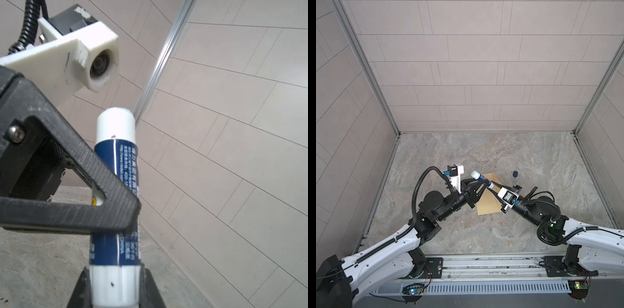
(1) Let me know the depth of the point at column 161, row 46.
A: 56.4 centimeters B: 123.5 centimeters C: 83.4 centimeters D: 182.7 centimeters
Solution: C
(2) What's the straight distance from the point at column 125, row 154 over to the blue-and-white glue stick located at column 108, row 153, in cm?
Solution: 0.8 centimeters
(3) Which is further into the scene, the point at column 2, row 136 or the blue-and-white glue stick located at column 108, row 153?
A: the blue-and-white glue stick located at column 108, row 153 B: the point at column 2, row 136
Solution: A
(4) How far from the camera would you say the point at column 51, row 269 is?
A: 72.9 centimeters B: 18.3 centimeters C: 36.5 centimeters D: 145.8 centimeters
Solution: C
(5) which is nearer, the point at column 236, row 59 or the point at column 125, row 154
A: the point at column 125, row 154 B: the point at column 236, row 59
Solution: A
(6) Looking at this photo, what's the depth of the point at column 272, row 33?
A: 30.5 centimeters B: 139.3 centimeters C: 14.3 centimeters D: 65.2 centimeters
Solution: D
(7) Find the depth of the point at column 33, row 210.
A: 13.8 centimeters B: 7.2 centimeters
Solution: B
